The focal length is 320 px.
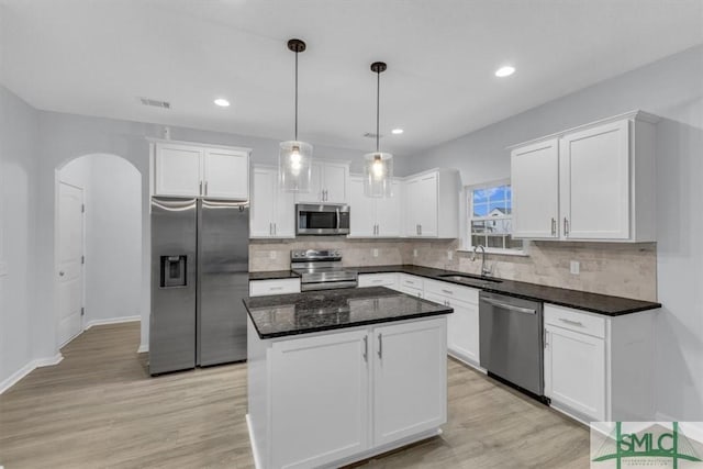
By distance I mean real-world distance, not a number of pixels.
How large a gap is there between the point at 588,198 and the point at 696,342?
1218 mm

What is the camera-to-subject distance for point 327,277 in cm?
419

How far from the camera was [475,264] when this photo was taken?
4.17 m

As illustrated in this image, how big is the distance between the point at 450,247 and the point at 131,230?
508cm

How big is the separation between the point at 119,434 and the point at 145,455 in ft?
1.31

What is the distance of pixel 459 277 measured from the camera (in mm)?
4180

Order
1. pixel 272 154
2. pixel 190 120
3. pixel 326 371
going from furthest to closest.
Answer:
pixel 272 154 → pixel 190 120 → pixel 326 371

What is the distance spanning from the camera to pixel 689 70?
2316 mm

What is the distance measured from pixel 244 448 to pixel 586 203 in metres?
3.16

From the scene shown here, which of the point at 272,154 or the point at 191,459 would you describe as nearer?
the point at 191,459

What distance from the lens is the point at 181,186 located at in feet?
11.5

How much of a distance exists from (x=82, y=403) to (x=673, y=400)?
470 cm

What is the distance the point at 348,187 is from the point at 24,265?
3.71 m

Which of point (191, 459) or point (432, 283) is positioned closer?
point (191, 459)

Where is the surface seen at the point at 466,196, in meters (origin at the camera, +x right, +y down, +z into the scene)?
(1.56, -0.52, 4.38)

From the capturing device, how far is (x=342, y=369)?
1902mm

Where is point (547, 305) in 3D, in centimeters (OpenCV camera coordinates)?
(160, 58, 263)

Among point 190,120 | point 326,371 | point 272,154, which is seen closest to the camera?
point 326,371

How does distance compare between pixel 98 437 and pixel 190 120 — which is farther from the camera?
pixel 190 120

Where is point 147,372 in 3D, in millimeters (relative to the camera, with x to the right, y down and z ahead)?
(-2150, 1461, 3398)

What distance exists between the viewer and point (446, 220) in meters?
4.39

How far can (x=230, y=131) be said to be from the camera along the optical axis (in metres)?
4.19

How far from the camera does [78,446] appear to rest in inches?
87.0
